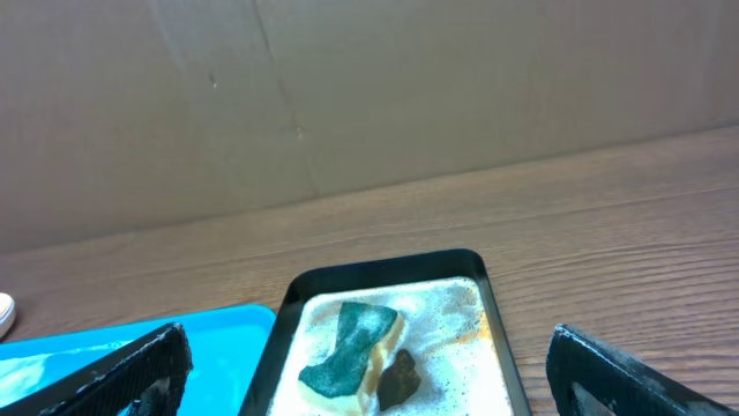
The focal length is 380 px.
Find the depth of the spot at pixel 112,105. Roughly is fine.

Around 24 inches.

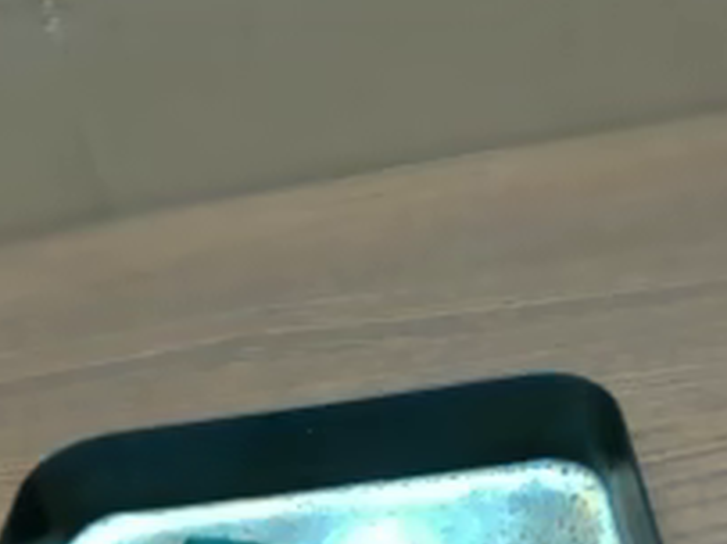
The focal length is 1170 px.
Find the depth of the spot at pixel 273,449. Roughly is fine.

Around 15 inches.

